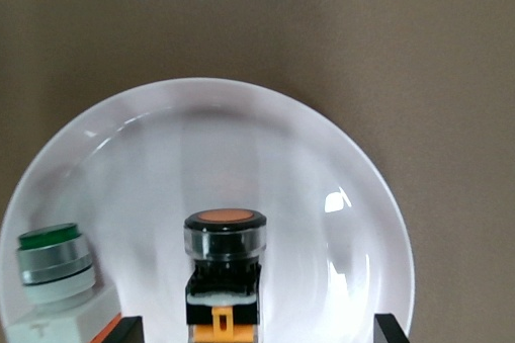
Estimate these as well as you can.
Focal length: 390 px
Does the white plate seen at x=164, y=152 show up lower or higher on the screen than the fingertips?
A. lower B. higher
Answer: B. higher
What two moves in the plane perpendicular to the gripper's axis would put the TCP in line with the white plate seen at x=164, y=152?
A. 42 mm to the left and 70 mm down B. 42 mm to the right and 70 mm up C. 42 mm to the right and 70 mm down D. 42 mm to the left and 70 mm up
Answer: D. 42 mm to the left and 70 mm up
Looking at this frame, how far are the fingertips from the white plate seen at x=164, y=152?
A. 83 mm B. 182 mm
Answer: A. 83 mm
